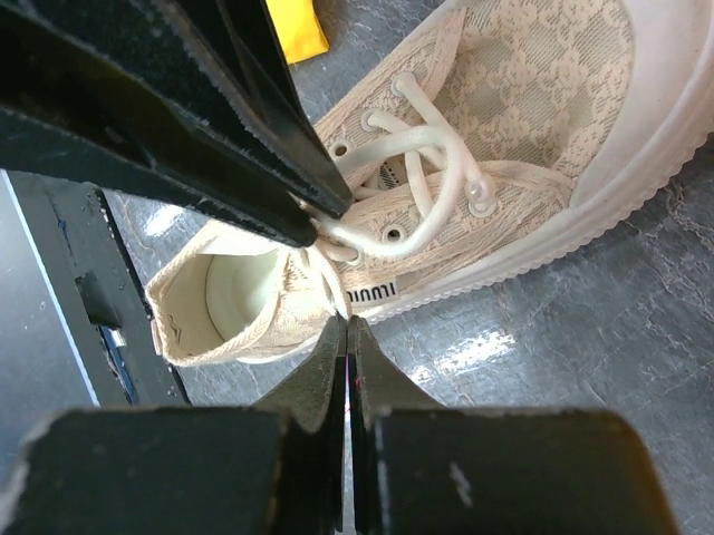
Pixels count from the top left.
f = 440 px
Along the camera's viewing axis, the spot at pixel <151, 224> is 12.6 inches out.
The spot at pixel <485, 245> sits 5.9 inches from the camera.
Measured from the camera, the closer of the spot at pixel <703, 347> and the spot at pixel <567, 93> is the spot at pixel <567, 93>.
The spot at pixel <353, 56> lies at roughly 8.5 inches from the camera.
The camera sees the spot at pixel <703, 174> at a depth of 6.0 inches.
